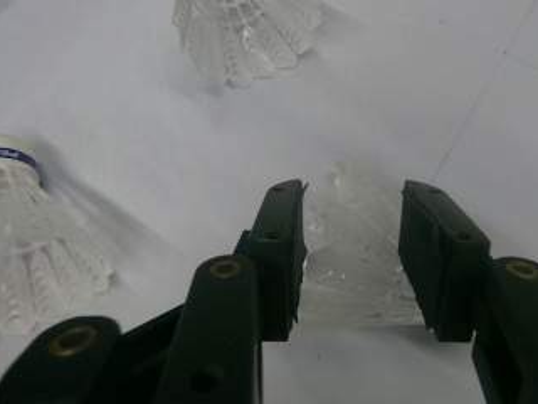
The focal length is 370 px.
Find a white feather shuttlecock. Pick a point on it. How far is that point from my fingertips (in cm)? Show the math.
Where the fingertips would meet: pixel (352, 223), depth ≈ 11.2 cm
White feather shuttlecock: pixel (357, 290), depth ≈ 13.9 cm
Ahead = object depth - fingertip depth = 13.9 - 11.2 = 2.7 cm
Right of the fingertips ≈ 0.4 cm
Down from the fingertips ≈ 2.7 cm
Distance = √(ahead² + right² + down²) = √(2.7² + 0.4² + 2.7²) = 3.8 cm
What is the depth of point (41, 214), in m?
0.15
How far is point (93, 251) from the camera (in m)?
0.15
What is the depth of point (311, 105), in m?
0.17
